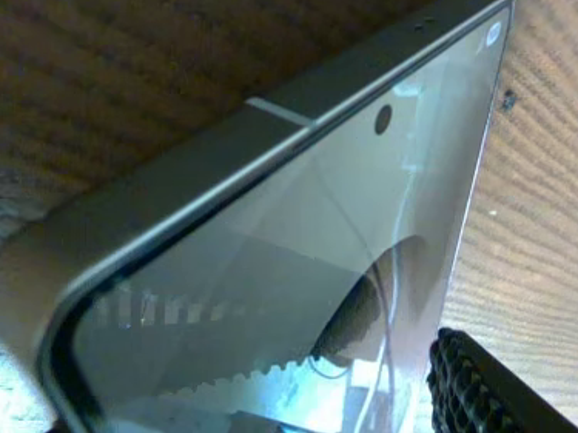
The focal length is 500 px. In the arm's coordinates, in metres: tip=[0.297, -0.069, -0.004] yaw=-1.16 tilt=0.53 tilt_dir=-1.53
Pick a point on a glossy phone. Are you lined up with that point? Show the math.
Glossy phone: pixel (285, 258)
Where the gripper would land: (313, 357)
Offset right in the picture ≈ -0.006 m
Offset up in the picture ≈ 0.032 m
Picture right, in the arm's axes = (cos(yaw), sin(yaw)) = (cos(-1.16), sin(-1.16)) = (0.399, -0.917)
Picture up, in the arm's axes = (-sin(yaw), cos(yaw)) = (0.917, 0.399)
Move = offset right · picture right + offset up · picture up = -0.006 · (0.399, -0.917) + 0.032 · (0.917, 0.399) = (0.027, 0.018) m
Target = tip + move = (0.297, -0.069) + (0.027, 0.018) = (0.324, -0.051) m
Distance to move = √(0.027² + 0.018²) = 0.032 m
Lined up (within 0.02 m)? 0.032 ≥ 0.02, so no
